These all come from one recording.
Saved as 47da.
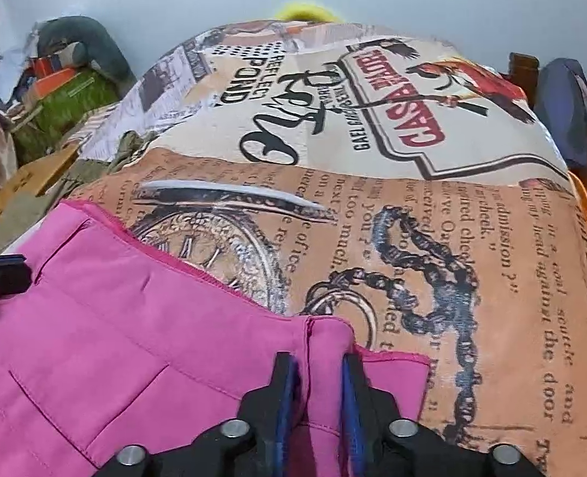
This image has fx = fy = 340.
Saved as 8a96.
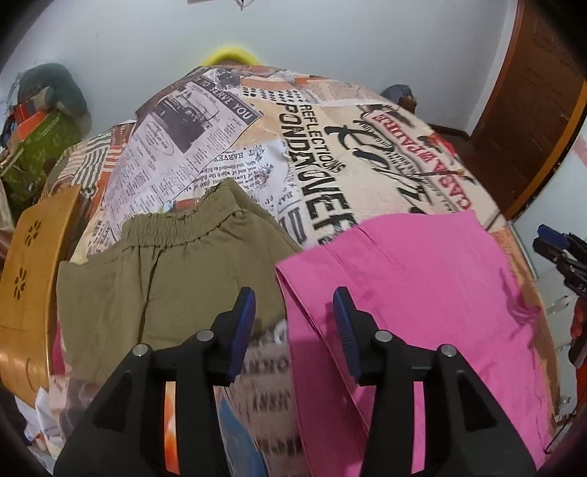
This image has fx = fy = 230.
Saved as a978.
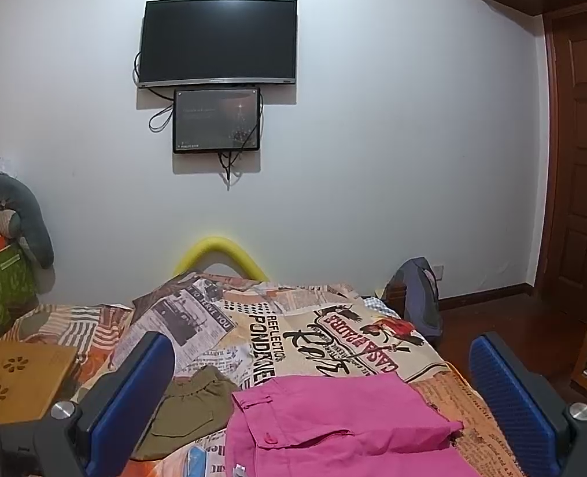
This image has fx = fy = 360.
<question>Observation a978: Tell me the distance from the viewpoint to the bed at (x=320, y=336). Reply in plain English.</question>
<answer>It's about 82.0 centimeters away.</answer>
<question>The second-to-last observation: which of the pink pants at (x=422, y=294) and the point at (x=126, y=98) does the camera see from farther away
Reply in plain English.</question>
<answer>The farther one is the point at (x=126, y=98).</answer>
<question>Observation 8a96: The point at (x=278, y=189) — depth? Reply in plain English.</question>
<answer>About 27.7 centimeters from the camera.</answer>
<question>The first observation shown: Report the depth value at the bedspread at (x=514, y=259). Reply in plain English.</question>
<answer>The camera is 14.7 centimeters from the bedspread at (x=514, y=259).</answer>
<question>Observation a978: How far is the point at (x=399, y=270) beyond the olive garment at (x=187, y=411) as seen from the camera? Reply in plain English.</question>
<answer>That's about 130.4 centimeters.</answer>
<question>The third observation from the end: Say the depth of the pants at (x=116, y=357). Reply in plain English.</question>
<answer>It's roughly 12.4 centimeters from the lens.</answer>
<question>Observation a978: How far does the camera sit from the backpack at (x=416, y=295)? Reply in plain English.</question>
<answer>Estimated at 173.9 centimeters.</answer>
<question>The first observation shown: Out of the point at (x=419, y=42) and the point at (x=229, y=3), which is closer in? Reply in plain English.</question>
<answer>Going with the point at (x=419, y=42).</answer>
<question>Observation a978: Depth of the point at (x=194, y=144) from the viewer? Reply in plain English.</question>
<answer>About 152.8 centimeters.</answer>
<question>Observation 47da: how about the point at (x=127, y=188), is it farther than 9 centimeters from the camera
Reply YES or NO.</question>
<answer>YES</answer>
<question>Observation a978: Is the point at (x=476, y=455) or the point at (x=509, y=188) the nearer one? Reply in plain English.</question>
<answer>Going with the point at (x=476, y=455).</answer>
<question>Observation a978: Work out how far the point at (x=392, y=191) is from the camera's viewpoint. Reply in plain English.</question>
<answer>I'd estimate 185.3 centimeters.</answer>
